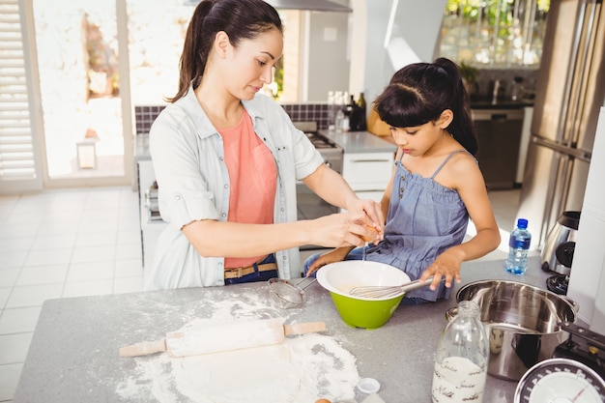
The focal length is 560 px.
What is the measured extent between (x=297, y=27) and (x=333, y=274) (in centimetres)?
485

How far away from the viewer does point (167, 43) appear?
202 inches

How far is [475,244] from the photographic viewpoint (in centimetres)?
141

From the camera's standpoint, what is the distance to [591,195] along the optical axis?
54.5 inches

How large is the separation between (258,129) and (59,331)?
0.77 m

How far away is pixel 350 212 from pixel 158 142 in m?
0.52

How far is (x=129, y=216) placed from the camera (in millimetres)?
4758

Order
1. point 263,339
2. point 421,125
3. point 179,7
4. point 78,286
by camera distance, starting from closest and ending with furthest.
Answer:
point 263,339, point 421,125, point 78,286, point 179,7

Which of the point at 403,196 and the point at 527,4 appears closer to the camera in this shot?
the point at 403,196

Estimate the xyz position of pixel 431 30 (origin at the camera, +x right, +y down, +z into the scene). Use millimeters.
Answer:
(914, -1212, 3959)

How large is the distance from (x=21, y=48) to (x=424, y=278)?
192 inches

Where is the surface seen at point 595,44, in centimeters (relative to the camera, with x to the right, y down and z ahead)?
(187, -100, 357)

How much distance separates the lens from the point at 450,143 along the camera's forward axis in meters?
1.61

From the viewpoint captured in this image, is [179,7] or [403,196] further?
[179,7]

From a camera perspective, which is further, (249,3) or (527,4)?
(527,4)

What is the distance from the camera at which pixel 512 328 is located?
1.37 m

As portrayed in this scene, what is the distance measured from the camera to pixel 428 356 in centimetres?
124

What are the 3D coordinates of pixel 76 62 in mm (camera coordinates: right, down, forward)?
(-2121, -1308, 5250)

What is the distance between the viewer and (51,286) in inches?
137

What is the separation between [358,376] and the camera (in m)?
1.15

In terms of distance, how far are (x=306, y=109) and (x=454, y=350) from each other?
336 cm

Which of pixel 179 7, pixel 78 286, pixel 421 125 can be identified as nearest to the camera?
pixel 421 125

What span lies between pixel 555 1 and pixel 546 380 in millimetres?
3647
